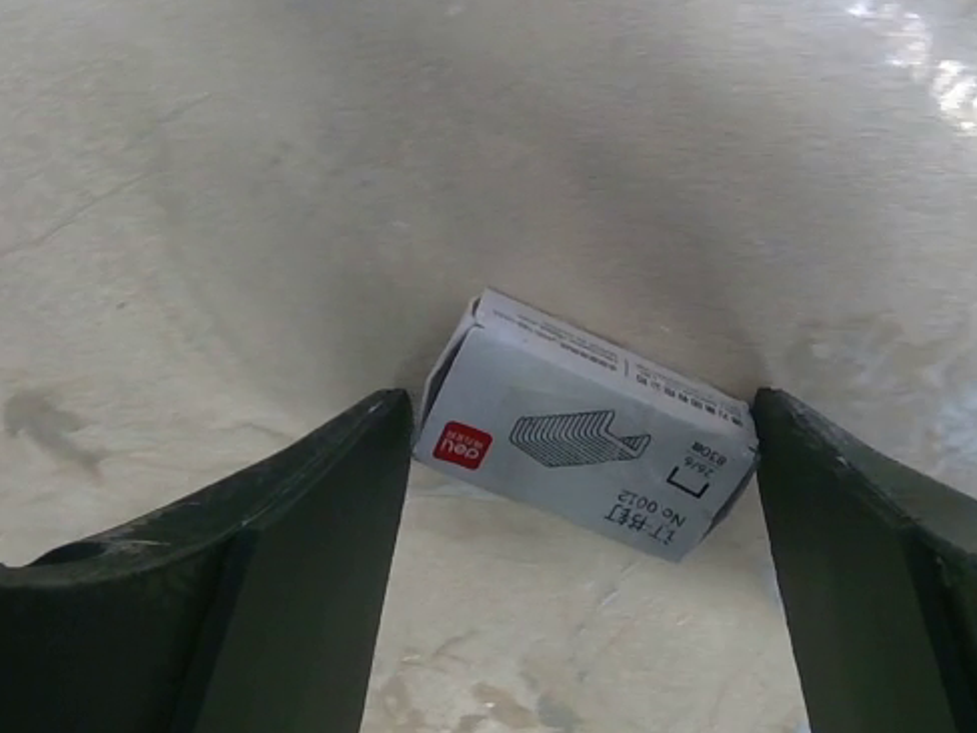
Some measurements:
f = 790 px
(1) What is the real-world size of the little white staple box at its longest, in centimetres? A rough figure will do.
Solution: 6 cm end to end.
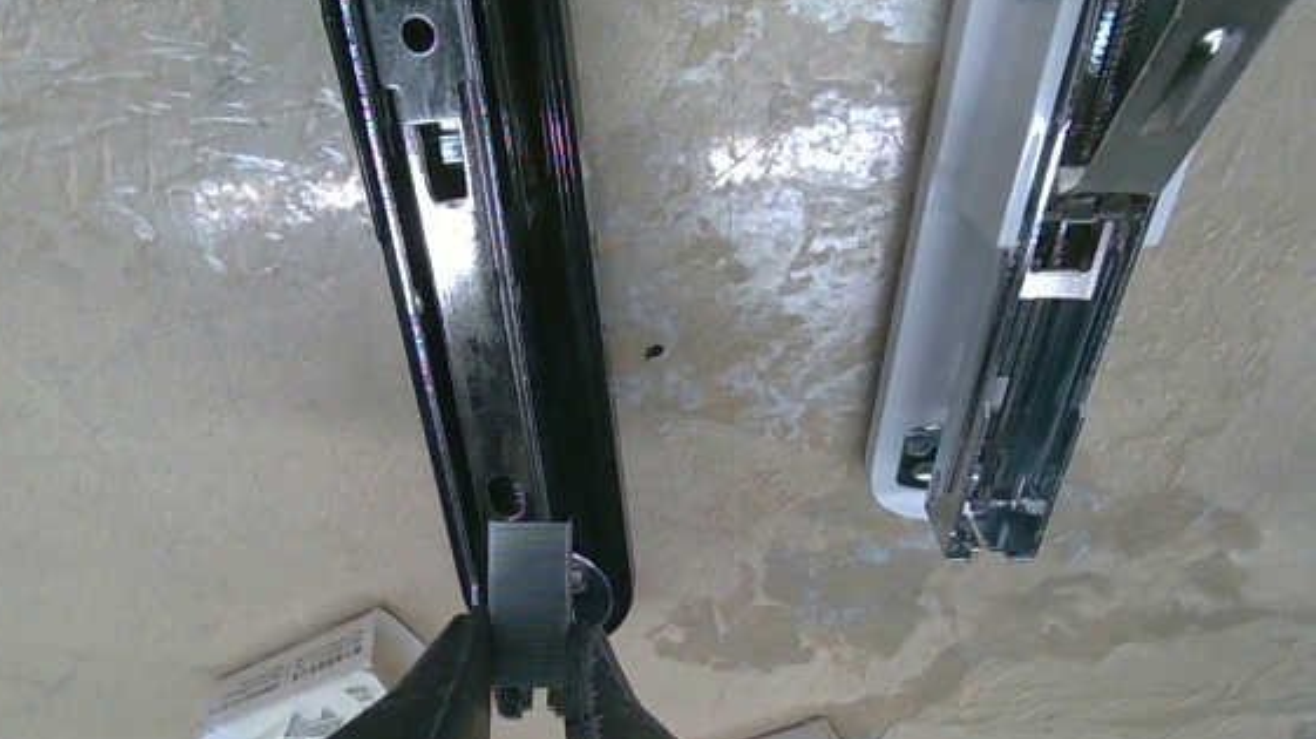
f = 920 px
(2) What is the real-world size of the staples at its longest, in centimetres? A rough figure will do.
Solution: 3 cm end to end.
